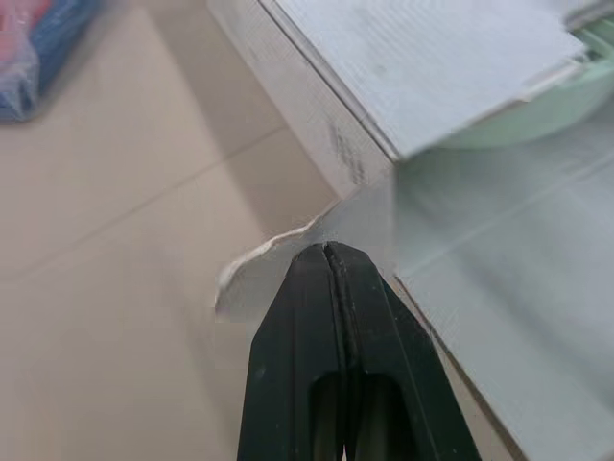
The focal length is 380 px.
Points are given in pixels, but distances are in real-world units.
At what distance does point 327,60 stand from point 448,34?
37mm

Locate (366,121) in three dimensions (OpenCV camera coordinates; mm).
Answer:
(16, -31, 106)

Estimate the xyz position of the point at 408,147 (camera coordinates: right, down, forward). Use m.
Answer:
(0.026, -0.021, 0.096)

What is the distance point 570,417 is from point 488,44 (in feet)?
0.424

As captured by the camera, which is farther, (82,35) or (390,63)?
(82,35)

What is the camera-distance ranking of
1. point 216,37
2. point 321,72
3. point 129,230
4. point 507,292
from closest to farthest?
1. point 321,72
2. point 507,292
3. point 129,230
4. point 216,37

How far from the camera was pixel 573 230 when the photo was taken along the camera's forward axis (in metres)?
0.164

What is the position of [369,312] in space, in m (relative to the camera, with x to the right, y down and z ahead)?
(0.011, 0.014, 0.067)

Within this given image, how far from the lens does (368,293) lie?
7.1 centimetres

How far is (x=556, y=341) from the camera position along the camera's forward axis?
0.145 meters

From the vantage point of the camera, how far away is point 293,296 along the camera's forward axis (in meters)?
0.071

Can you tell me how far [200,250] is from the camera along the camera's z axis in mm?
198

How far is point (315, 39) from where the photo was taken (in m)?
0.122

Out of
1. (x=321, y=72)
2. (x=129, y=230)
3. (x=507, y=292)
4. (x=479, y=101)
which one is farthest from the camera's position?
(x=129, y=230)

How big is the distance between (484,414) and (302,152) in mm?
151

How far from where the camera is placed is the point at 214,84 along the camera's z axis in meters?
0.256

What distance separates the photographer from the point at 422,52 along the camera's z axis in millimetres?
110

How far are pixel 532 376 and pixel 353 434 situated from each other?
11.1 cm

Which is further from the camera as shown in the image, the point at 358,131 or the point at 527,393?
the point at 527,393

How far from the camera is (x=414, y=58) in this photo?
0.110 meters

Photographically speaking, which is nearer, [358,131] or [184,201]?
[358,131]

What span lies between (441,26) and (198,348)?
0.512 feet

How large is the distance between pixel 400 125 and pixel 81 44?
307mm
